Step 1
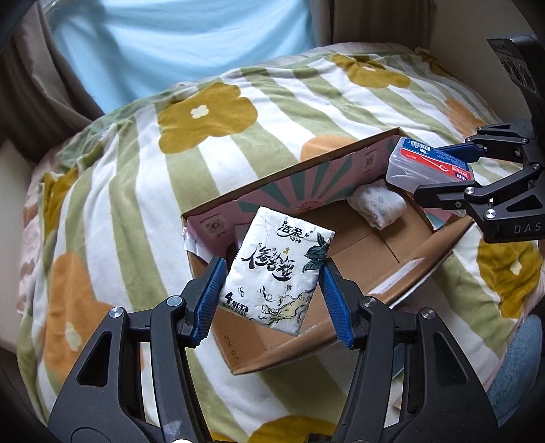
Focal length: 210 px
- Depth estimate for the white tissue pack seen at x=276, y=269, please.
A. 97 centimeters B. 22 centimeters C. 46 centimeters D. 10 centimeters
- D
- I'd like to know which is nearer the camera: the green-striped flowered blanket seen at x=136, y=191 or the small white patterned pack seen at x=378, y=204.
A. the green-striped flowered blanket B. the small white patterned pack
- B
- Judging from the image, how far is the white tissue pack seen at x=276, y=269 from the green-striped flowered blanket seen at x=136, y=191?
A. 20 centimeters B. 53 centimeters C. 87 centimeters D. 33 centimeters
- D
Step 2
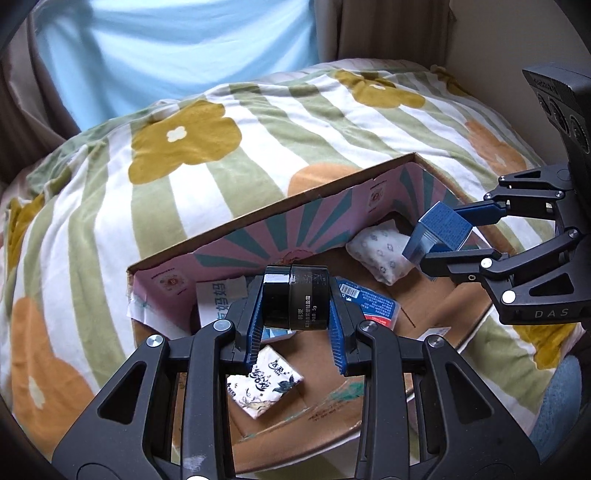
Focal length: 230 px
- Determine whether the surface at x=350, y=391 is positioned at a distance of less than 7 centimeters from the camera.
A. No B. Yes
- A
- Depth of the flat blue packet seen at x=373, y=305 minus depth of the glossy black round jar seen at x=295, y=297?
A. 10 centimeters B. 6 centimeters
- A
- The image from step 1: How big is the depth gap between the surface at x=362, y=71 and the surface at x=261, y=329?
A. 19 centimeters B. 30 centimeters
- B
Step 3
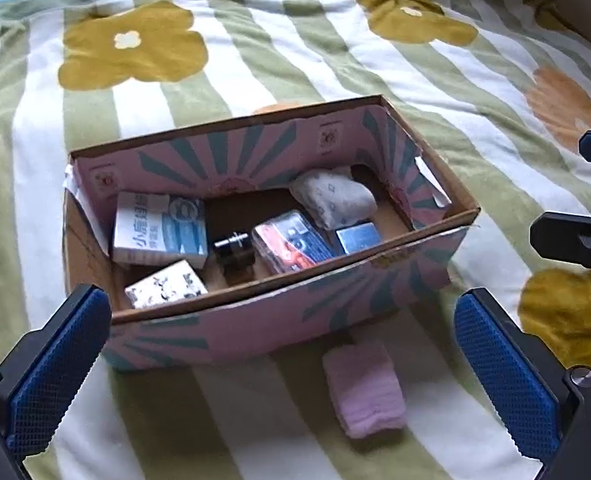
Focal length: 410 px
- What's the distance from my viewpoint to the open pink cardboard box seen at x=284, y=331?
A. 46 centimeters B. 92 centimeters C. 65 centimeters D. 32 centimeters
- D
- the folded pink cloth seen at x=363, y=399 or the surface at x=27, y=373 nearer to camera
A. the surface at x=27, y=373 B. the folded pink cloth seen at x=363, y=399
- A
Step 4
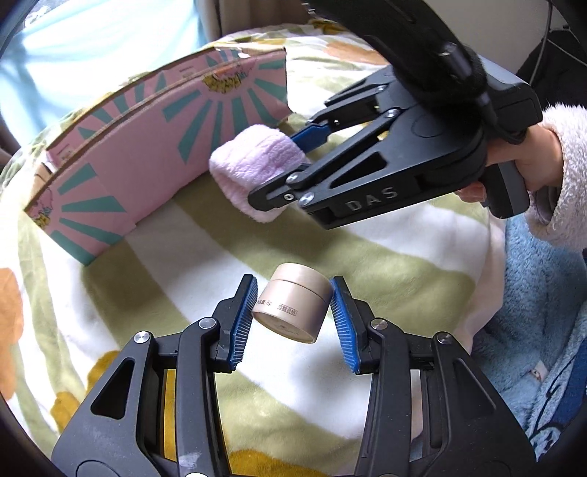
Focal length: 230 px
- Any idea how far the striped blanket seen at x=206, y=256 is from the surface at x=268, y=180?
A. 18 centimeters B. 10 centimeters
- B
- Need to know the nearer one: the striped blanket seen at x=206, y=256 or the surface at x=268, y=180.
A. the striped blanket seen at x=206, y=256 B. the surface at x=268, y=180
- B
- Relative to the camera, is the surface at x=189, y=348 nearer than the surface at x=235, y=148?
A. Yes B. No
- A
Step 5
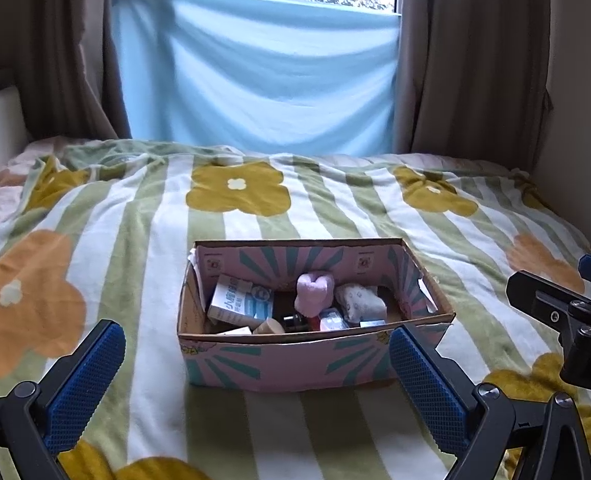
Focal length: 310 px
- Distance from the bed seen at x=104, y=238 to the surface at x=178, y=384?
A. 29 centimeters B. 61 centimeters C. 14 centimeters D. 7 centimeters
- A
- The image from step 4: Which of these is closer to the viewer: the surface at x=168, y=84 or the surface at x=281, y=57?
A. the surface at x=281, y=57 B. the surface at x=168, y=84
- A
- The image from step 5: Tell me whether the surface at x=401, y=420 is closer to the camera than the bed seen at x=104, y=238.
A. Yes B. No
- A
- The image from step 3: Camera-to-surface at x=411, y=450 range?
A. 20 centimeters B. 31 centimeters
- B
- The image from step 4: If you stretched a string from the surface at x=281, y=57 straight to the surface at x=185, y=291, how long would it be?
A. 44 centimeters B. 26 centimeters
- B
